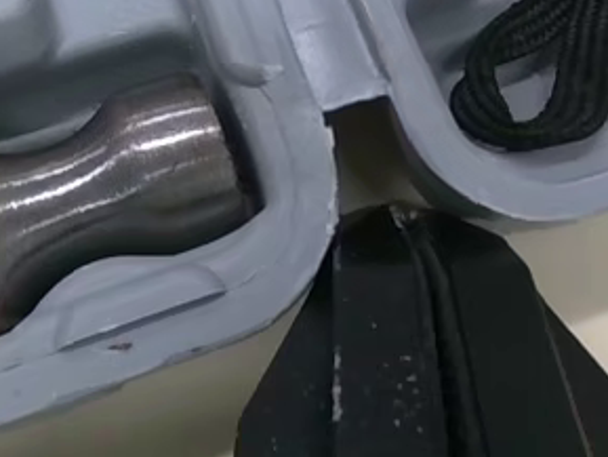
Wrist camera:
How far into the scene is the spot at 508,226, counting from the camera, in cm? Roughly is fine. Approximately 9 centimeters.
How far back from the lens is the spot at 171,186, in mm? Looks like 85 millimeters.
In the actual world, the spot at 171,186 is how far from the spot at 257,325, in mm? Roughly 17 millimeters in a straight line.
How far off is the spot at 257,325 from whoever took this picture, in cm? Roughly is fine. Around 8 centimeters.
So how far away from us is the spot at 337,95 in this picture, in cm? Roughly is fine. Depth: 9 centimeters.
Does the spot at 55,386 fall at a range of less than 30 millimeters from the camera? No
